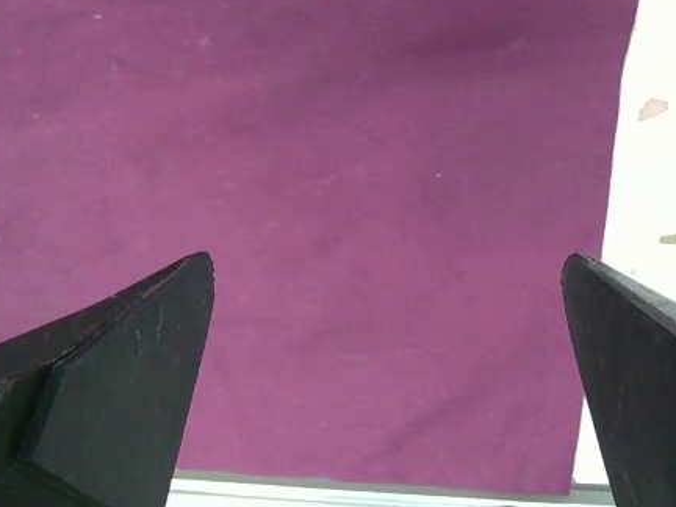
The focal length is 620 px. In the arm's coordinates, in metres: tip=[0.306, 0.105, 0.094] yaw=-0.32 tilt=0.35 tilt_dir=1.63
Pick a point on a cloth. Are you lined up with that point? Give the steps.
Cloth: pixel (309, 46)
Spot straight below the gripper: (421, 120)
Error right in the picture ≈ -0.039 m
Error up in the picture ≈ 0.026 m
Picture right, in the arm's axes = (cos(yaw), sin(yaw)) = (cos(-0.32), sin(-0.32)) = (0.949, -0.315)
Picture up, in the arm's axes = (-sin(yaw), cos(yaw)) = (0.315, 0.949)
Move = error right × picture right + error up × picture up = -0.039 × (0.949, -0.315) + 0.026 × (0.315, 0.949) = (-0.029, 0.037) m
Target = tip + move = (0.306, 0.105) + (-0.029, 0.037) = (0.277, 0.142) m
Distance to move = √((-0.029)² + 0.037²) = 0.047 m
Lined up (within 0.02 m)? 0.047 ≥ 0.02, so no
